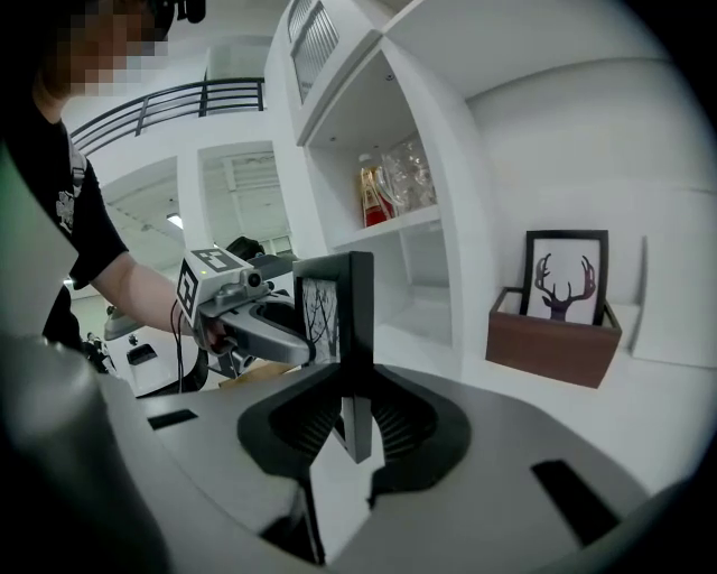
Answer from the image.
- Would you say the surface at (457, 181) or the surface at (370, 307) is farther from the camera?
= surface at (457, 181)
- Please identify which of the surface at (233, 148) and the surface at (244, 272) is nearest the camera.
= surface at (244, 272)
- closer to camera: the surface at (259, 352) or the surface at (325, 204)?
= surface at (259, 352)
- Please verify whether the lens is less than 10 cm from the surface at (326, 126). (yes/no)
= No.
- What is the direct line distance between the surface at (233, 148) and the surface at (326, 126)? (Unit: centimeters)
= 195
